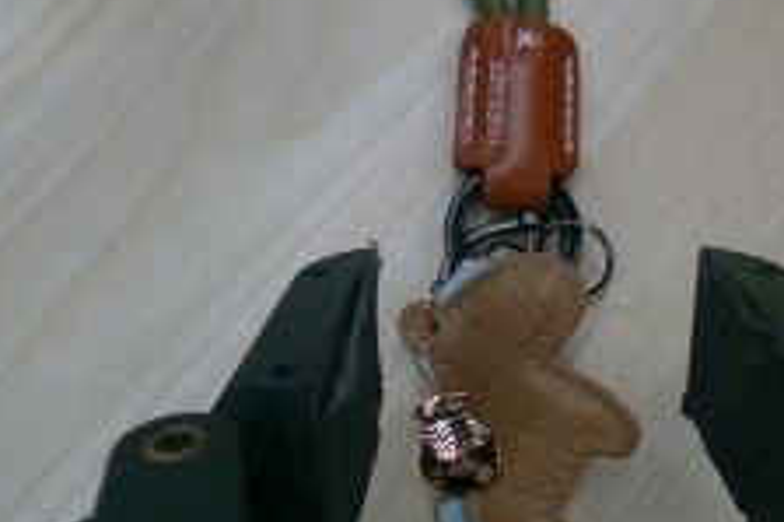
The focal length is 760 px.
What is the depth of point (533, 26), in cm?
15.2
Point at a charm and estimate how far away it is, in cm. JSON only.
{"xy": [456, 443], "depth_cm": 13.7}
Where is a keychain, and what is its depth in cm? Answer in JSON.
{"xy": [519, 418], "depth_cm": 13.6}
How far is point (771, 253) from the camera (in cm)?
15.7
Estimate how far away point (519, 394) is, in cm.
13.6
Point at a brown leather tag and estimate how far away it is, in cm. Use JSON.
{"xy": [488, 334], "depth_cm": 13.8}
